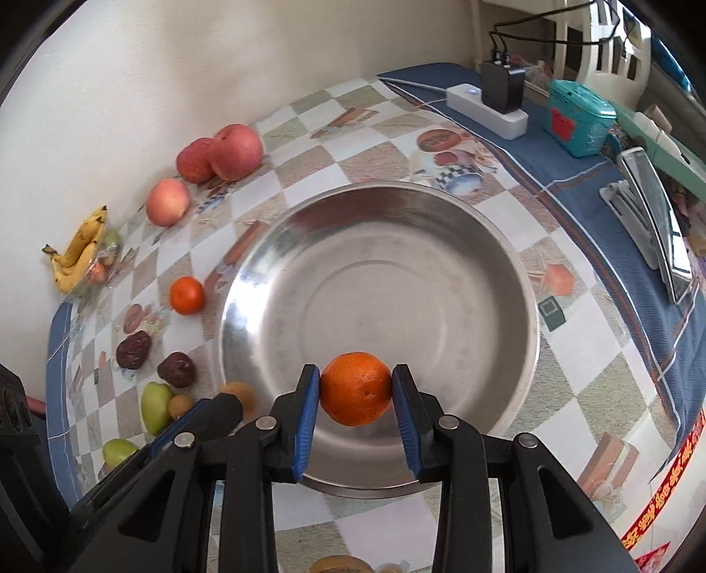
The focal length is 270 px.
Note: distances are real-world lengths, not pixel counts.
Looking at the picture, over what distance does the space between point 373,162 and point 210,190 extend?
24.6 cm

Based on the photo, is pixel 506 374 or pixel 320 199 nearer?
pixel 506 374

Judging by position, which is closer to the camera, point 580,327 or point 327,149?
point 580,327

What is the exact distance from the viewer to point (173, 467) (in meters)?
0.054

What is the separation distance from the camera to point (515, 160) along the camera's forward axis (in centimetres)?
21.9

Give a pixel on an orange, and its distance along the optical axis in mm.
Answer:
[356, 388], 114 mm

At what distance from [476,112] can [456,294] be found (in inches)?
10.20

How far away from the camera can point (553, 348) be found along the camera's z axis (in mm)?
158

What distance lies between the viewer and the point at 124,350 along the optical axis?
0.227 meters

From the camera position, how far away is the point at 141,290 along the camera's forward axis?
29.0cm

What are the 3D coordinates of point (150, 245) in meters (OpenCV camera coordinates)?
(-0.311, -0.089, 0.328)

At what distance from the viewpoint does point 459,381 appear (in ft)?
0.558

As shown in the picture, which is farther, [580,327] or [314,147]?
[314,147]

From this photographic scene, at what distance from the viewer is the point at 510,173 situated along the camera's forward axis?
0.220 metres

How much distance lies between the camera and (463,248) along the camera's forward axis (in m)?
0.195

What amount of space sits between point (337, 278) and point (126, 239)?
18.04 inches

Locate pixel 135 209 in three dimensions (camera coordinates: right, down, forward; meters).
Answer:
(-0.440, -0.191, 0.398)

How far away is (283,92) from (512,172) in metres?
0.397
